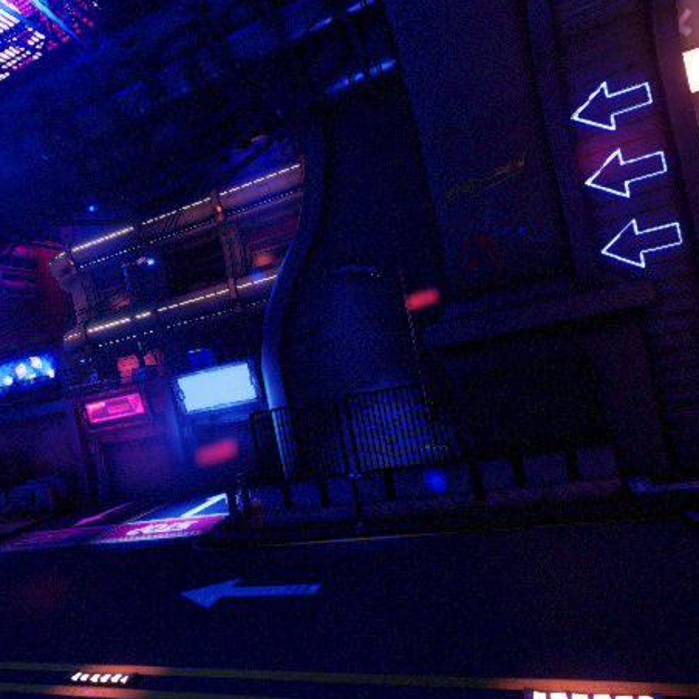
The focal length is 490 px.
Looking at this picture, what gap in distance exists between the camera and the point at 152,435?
824 inches

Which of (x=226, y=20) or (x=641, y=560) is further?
(x=226, y=20)

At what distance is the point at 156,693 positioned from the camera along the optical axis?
6091 mm

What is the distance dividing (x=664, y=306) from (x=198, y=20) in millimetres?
11786

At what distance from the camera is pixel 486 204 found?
36.8 feet

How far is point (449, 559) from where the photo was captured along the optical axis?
8.56m

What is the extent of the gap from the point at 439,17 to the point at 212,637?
1223cm

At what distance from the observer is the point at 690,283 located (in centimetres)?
997

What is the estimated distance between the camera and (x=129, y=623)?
831 centimetres

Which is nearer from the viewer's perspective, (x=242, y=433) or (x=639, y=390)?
(x=639, y=390)

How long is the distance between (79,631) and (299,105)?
41.8 ft

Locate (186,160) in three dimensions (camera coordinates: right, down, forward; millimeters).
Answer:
(-4543, -5228, 13747)

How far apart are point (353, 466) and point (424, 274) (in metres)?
6.29

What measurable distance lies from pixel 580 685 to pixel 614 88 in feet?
34.9

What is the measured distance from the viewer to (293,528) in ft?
37.6

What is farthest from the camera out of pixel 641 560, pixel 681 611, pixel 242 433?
pixel 242 433

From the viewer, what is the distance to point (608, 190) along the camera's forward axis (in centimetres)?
1040

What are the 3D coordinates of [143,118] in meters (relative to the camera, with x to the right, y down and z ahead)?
(-5.64, -6.27, 13.50)

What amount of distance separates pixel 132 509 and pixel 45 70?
14.5 m

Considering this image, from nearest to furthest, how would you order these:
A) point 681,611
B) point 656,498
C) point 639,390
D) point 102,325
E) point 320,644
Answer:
point 681,611
point 320,644
point 656,498
point 639,390
point 102,325

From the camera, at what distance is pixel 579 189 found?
10.4m

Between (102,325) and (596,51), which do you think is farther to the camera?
(102,325)

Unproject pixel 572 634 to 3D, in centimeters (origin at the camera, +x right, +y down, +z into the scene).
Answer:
(261, 335, 578)
